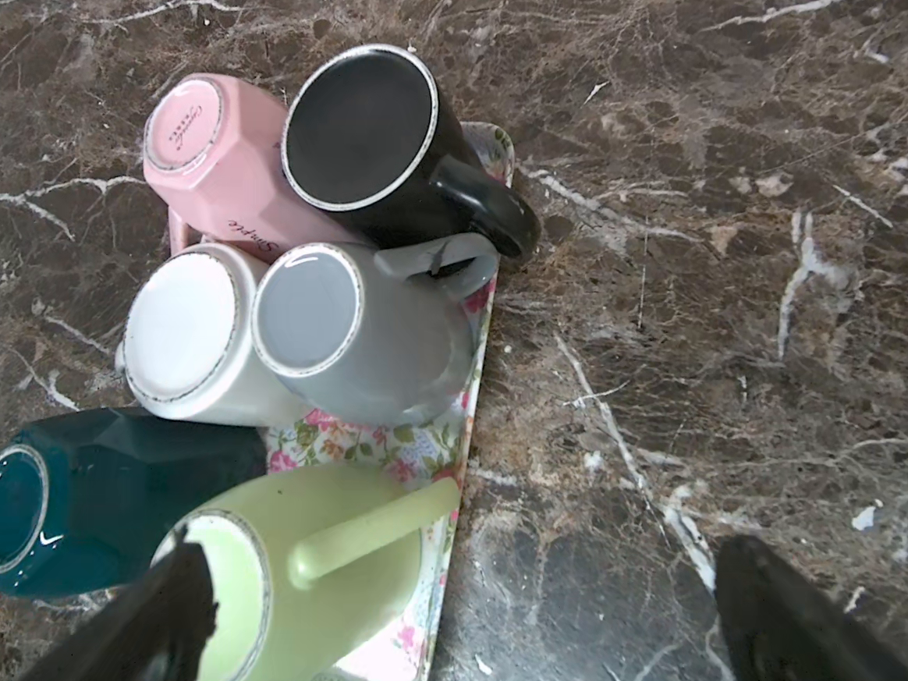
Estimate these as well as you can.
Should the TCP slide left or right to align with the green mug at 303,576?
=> Left for the green mug at 303,576.
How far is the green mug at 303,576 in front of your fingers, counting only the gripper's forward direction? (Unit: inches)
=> 2.3 inches or so.
